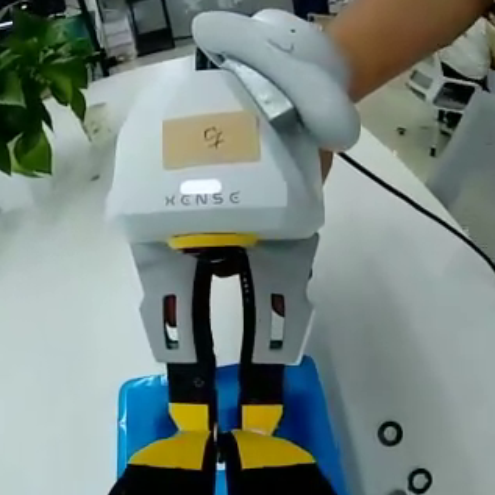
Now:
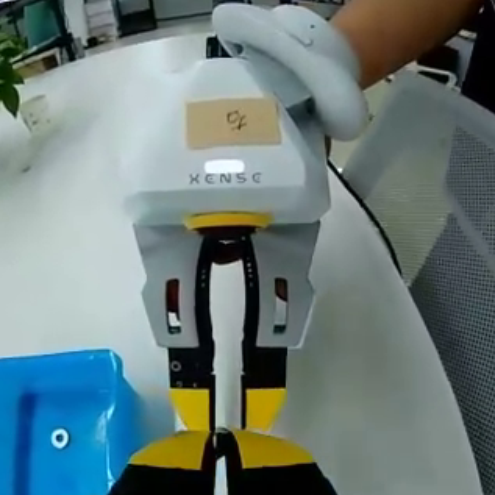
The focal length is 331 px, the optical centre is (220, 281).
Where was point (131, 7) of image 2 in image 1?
[148, 26]
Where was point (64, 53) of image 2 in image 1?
[98, 69]
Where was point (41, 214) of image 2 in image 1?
hidden
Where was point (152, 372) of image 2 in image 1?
hidden
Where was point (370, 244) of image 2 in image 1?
[464, 245]
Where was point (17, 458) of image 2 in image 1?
hidden
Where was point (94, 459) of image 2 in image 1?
hidden
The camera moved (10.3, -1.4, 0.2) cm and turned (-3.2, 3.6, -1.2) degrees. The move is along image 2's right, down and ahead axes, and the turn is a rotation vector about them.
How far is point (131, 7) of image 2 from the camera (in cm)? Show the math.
Match in image 1: (148, 26)
Lens distortion: too large to triangulate
Depth ≈ 430.7 cm
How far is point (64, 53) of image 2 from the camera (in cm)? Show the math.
Match in image 1: (98, 69)
Lens distortion: too large to triangulate
Depth ≈ 131.2 cm
